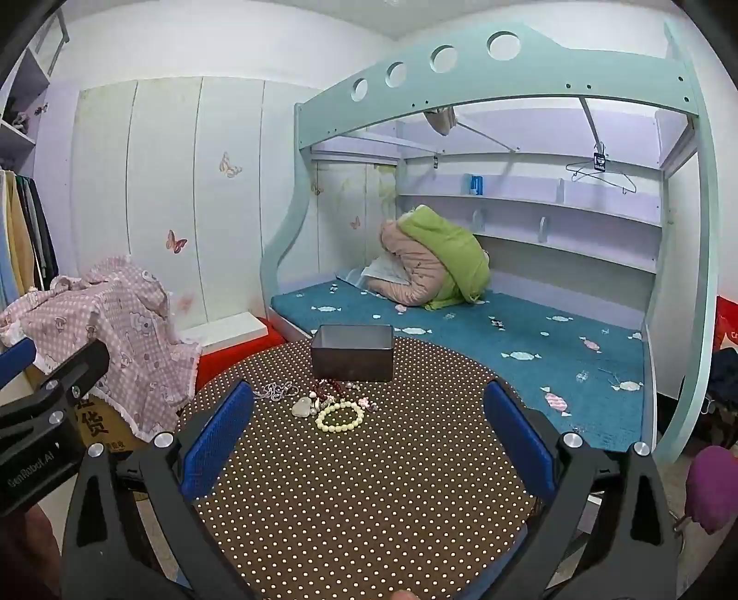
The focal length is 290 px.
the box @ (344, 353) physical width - 14 cm
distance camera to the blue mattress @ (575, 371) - 87 cm
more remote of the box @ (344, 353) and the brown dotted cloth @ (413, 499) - The box
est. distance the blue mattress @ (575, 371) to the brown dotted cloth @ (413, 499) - 97 cm
